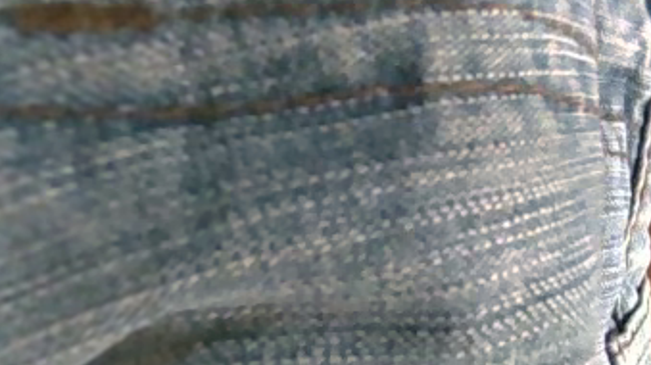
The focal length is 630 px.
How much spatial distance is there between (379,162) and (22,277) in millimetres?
42

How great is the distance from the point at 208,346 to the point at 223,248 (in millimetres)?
12

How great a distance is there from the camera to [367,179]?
0.073 m

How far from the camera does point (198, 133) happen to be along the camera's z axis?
74mm

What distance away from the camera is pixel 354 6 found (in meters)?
0.075

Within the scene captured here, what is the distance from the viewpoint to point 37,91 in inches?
2.93

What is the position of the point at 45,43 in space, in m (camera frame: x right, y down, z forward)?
(-0.030, -0.015, 0.075)

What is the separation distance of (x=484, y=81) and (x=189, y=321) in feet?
0.150

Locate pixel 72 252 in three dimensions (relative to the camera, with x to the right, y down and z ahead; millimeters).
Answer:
(-28, 8, 74)

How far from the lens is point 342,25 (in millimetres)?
75

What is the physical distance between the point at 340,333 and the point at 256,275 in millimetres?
12

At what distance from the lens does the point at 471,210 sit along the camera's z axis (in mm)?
74

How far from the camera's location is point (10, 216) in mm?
74

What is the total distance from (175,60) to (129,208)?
0.017 m

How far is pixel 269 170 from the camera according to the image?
2.90 inches

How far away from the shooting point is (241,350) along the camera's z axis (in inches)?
2.84

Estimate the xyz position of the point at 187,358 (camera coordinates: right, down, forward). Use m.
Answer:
(-0.016, 0.020, 0.074)
